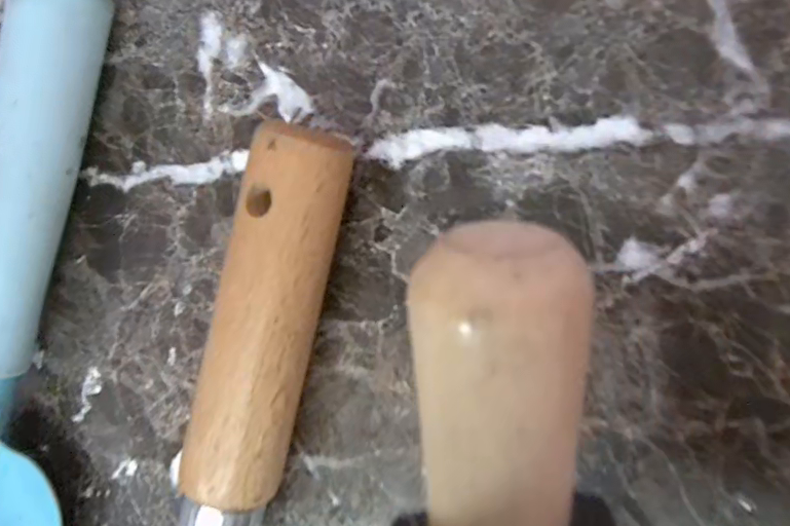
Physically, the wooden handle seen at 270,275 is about 78 mm in length.
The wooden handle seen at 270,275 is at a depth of 147 mm.
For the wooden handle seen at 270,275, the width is 22 mm.
